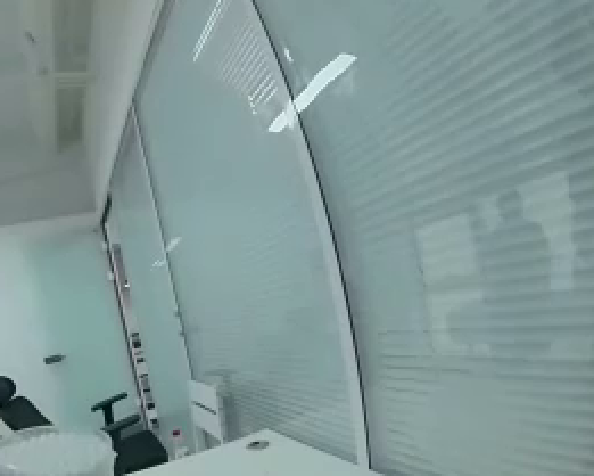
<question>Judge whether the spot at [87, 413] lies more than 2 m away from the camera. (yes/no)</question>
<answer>yes</answer>
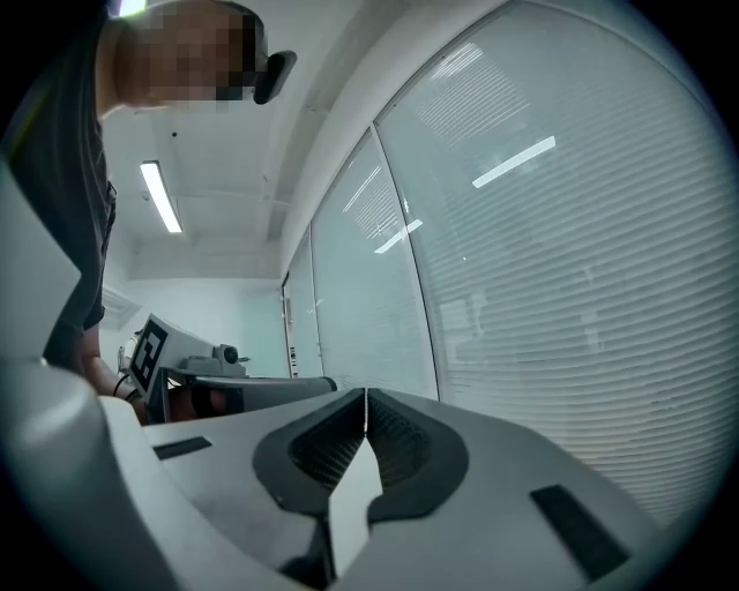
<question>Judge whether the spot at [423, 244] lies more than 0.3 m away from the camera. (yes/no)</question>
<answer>yes</answer>
